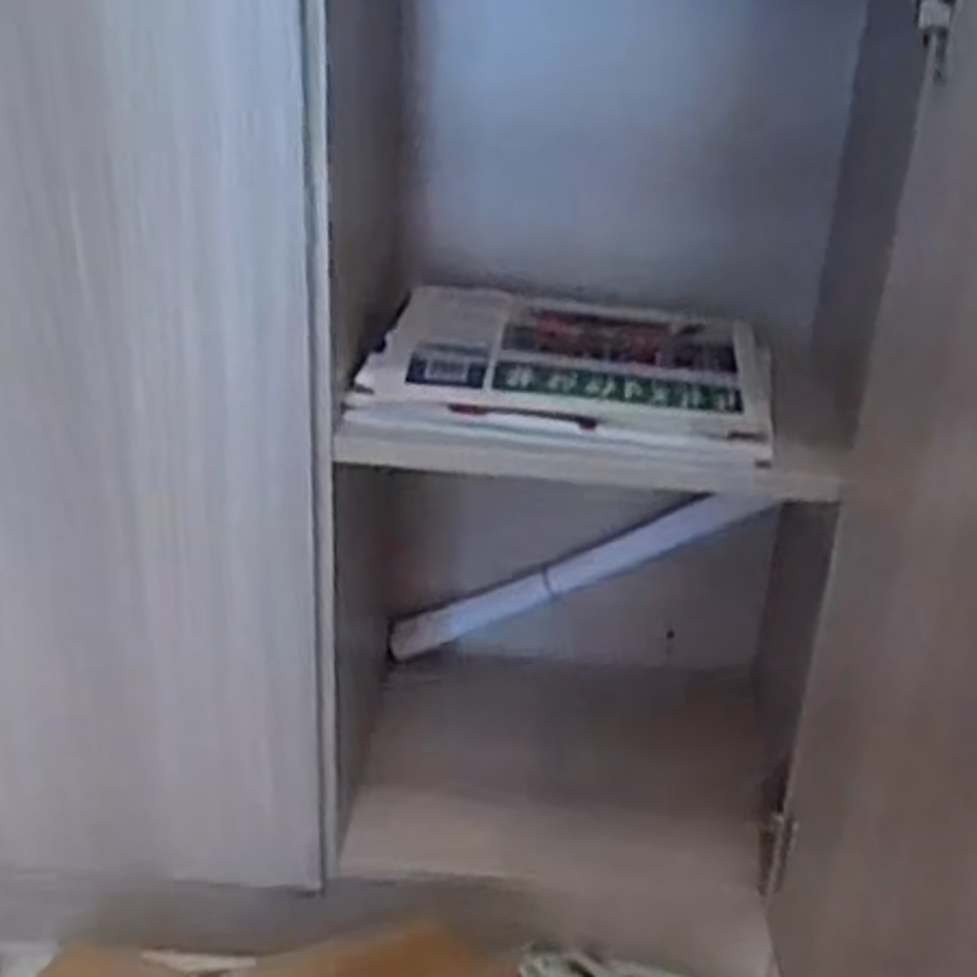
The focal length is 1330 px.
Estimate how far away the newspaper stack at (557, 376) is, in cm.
99.8
